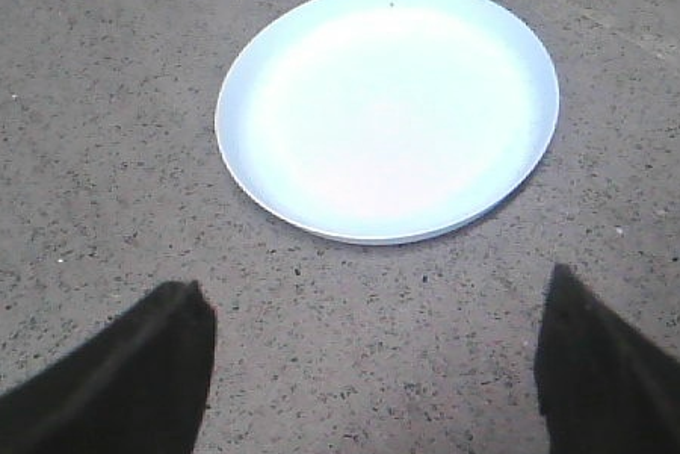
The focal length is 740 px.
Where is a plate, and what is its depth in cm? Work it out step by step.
Location: (390, 109)
Edge pixels: (216, 112), (556, 112)
Apparent span = 556 - 216 = 340 px
Actual span ≈ 18.2 cm
Distance from the camera = focal length * actual span / apparent span = 740 * 18.2 / 340 = 39.6 cm
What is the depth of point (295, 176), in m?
0.388
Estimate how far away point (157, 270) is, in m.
0.368
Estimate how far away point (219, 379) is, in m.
0.330
